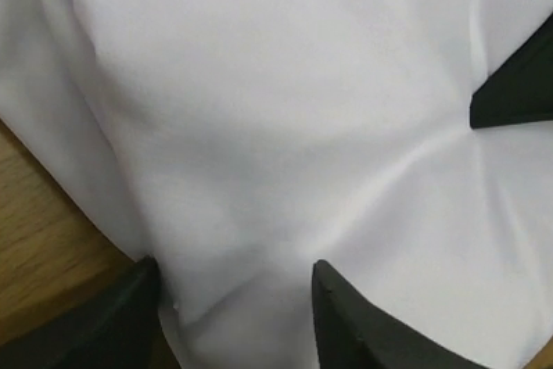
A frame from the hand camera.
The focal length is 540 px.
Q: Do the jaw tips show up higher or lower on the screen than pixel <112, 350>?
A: higher
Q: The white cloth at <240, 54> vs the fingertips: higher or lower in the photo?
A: higher
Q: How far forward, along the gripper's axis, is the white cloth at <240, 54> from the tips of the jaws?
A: roughly 3.5 centimeters
